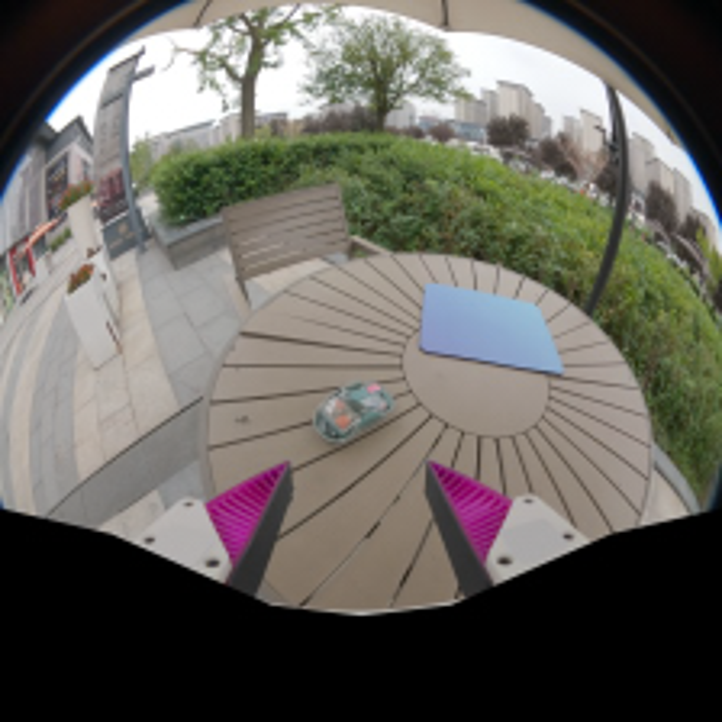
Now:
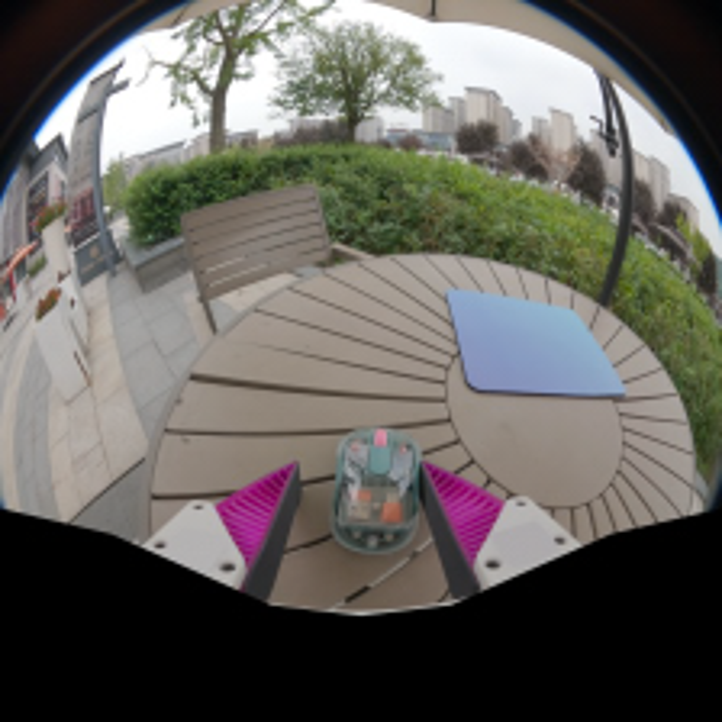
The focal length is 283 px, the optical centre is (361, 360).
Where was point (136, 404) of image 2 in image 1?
[167, 369]
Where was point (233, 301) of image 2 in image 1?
[265, 282]
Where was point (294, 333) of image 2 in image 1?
[312, 309]
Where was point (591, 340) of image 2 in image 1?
[544, 329]
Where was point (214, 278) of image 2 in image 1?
[249, 263]
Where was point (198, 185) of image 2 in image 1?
[229, 169]
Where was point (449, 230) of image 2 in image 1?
[465, 225]
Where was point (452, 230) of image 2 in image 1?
[468, 225]
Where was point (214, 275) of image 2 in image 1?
[249, 260]
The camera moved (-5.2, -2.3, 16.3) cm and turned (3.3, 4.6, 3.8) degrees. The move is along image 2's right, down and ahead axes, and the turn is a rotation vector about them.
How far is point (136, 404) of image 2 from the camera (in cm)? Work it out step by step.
In image 1: (167, 369)
Lens distortion: too large to triangulate
Depth ≈ 114.7 cm
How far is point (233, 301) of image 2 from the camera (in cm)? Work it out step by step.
In image 1: (265, 282)
Lens distortion: too large to triangulate
Depth ≈ 189.7 cm
